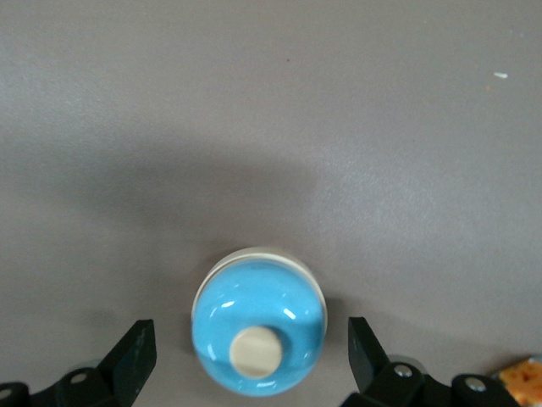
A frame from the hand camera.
Depth reading at the blue bell located at (258, 333) in cm? Digits only.
12.6
